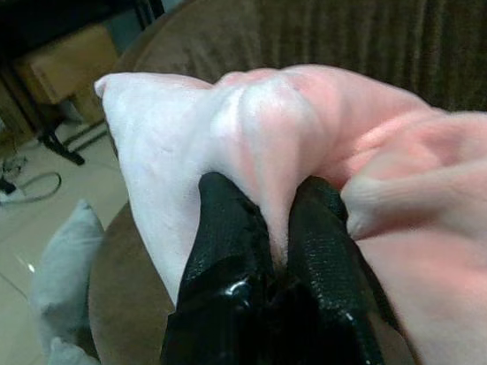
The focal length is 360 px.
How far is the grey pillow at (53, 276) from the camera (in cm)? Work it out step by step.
True span ≈ 9.6 cm
Endpoints: (34, 273), (88, 282)
Span in pixels = √((88 - 34)² + (282 - 273)²) = 55 px
Depth = focal length · true span / span in pixels = 360 · 9.6 / 55 = 62.8 cm
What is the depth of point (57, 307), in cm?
55.9
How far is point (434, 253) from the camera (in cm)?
6.9
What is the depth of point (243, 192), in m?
0.077
